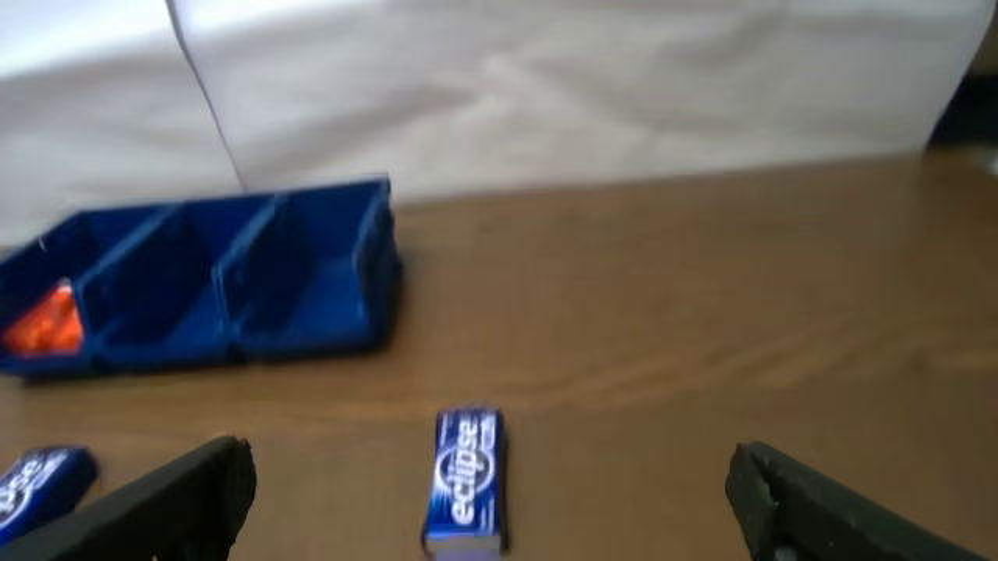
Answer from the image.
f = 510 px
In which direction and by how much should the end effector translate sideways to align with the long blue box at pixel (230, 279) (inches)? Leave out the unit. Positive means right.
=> -7.3
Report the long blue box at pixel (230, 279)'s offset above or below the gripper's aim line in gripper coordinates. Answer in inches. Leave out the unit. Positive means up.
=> -3.4
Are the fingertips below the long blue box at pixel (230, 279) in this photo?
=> yes
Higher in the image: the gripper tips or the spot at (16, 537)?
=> the gripper tips
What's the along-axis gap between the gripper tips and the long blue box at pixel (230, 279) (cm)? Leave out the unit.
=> 23.0
